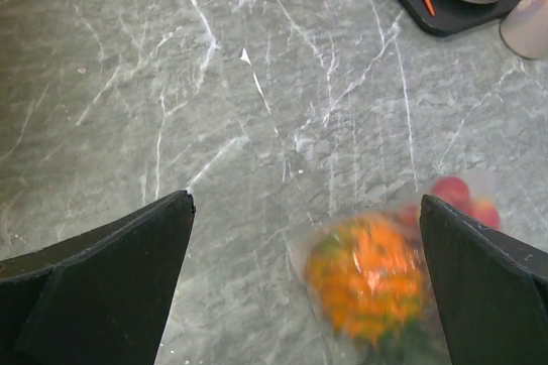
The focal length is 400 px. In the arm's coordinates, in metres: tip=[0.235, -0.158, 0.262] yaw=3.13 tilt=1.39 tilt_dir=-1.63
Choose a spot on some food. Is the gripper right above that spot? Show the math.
Food: pixel (366, 276)
Going straight down, the gripper lands at: (238, 299)
Error right in the picture: about 0.087 m
Error up in the picture: about 0.009 m
Picture right, in the arm's axes = (cos(yaw), sin(yaw)) = (cos(3.13), sin(3.13)) = (-1.000, 0.012)
Picture up, in the arm's axes = (-sin(yaw), cos(yaw)) = (-0.012, -1.000)
Move = error right * picture right + error up * picture up = 0.087 * (-1.000, 0.012) + 0.009 * (-0.012, -1.000) = (-0.087, -0.008) m
New position = tip + move = (0.235, -0.158) + (-0.087, -0.008) = (0.148, -0.166) m
Distance to move = sqrt((-0.087)^2 + (-0.008)^2) = 0.087 m
Lined up (within 0.02 m)? 0.087 >= 0.02, so no
